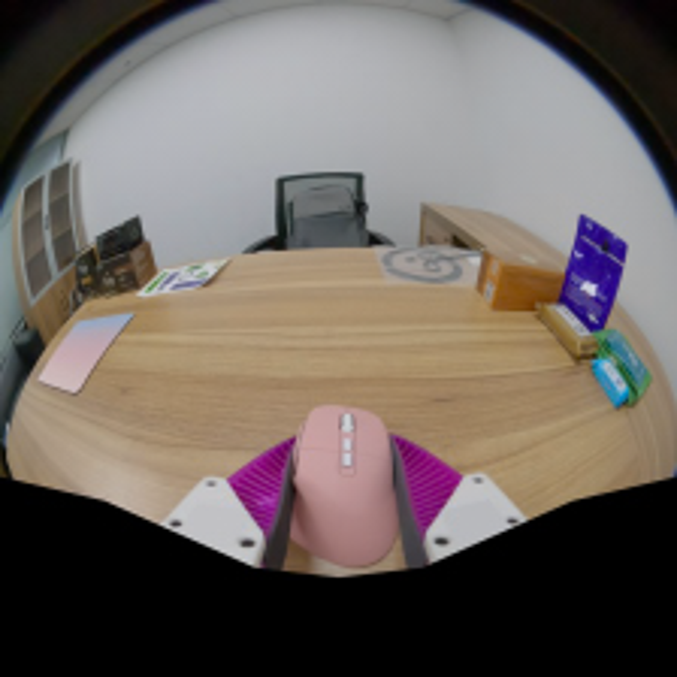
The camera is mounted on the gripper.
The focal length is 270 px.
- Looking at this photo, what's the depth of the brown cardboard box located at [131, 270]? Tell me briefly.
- It's roughly 44.9cm from the lens.
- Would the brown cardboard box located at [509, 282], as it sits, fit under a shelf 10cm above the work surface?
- Yes
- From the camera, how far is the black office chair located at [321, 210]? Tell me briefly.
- Roughly 104.0cm.
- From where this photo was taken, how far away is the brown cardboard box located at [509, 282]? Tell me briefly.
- I'd estimate 32.5cm.
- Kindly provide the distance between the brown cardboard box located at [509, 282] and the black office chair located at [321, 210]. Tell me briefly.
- Approximately 91.3cm.
